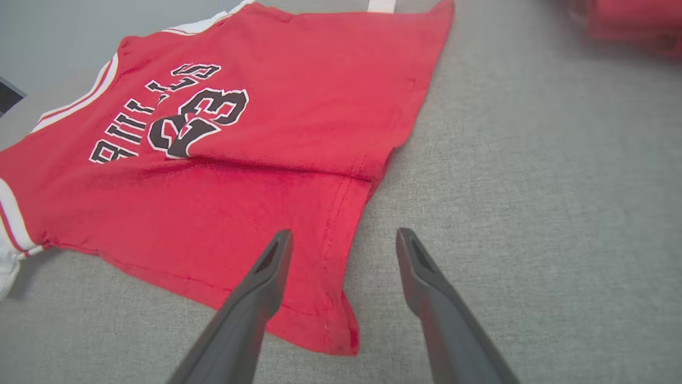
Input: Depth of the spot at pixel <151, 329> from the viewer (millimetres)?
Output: 164 mm
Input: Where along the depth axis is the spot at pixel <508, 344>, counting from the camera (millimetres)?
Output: 115 mm
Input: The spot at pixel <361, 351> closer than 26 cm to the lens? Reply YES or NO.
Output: YES
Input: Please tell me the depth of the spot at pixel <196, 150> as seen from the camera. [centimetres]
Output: 18.3 cm
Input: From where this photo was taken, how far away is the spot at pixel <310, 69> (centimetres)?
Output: 21.8 cm
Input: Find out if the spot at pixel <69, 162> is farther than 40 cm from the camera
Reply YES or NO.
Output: NO
